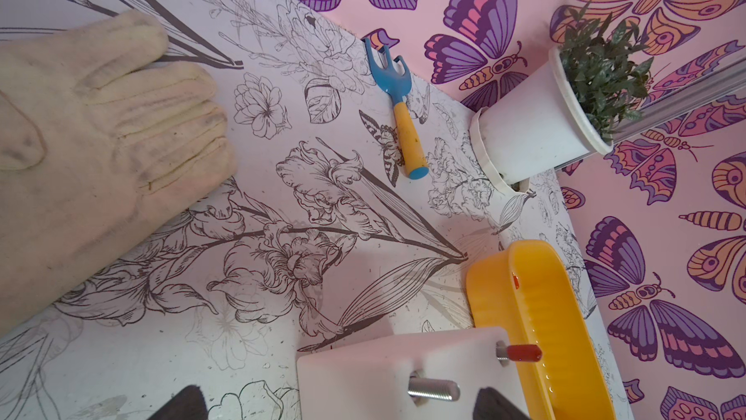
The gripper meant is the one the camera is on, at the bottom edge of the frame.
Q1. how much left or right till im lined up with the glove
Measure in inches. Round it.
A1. Left: 6 in.

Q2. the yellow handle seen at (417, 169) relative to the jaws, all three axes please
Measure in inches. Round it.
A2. Right: 4 in, then up: 0 in, then forward: 11 in.

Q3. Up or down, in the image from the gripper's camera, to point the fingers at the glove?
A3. Up.

